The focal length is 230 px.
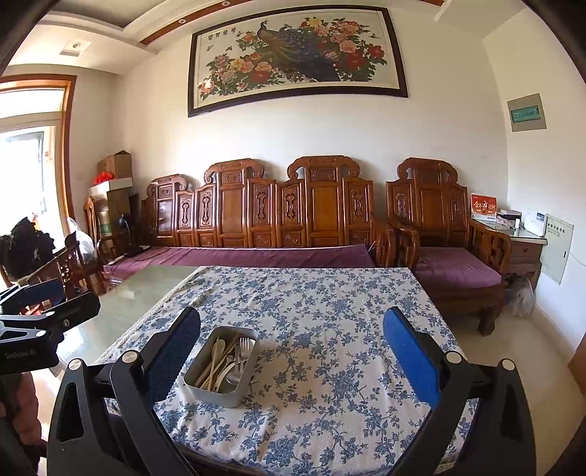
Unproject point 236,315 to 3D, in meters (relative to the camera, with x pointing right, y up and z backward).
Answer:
(-0.176, -0.217, -0.681)

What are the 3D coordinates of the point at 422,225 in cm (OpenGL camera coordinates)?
(95.3, 15.7, -144.5)

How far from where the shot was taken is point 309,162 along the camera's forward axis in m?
1.552

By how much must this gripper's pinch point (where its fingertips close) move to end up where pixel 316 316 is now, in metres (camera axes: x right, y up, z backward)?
(0.075, -0.173, -0.525)

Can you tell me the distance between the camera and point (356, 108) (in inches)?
55.08

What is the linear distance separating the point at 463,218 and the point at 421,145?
2.111 ft

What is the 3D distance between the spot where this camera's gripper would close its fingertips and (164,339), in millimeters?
75

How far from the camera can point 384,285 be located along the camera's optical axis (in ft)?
2.620

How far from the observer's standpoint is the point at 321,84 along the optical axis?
1.367 meters

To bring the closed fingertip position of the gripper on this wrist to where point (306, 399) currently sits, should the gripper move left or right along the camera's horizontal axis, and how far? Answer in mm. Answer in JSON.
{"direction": "right", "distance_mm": 28}

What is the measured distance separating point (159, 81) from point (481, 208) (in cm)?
316.7

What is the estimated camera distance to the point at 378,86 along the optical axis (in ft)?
4.238

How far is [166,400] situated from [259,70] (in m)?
2.036

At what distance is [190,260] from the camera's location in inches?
57.76

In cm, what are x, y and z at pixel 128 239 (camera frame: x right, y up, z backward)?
(-150.7, 7.0, -168.2)

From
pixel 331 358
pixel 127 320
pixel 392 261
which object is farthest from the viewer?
pixel 392 261

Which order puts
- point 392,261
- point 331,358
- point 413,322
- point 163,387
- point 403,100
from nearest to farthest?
point 163,387, point 331,358, point 413,322, point 392,261, point 403,100

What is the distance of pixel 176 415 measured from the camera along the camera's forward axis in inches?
12.58

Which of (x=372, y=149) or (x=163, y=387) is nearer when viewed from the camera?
(x=163, y=387)

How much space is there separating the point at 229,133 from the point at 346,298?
157.2cm

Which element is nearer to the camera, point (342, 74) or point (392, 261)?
point (392, 261)

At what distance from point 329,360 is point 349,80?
1769 mm

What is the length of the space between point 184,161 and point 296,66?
4.105 ft

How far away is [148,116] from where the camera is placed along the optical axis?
1.657 meters

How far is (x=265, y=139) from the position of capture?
1.594m

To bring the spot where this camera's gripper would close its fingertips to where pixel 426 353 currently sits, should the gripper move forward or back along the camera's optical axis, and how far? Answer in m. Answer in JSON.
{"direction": "back", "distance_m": 0.061}

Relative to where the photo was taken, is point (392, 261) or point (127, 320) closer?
point (127, 320)
